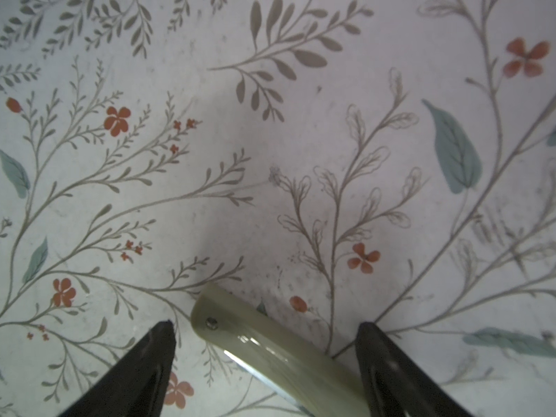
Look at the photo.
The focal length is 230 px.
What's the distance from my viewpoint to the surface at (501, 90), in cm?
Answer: ~8.9 cm.
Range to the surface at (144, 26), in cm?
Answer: ~10.4 cm.
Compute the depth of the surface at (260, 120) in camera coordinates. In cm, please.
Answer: ~10.0 cm.
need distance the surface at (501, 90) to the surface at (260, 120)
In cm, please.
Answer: ~9.0 cm.
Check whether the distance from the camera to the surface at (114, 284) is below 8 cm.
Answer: Nope.
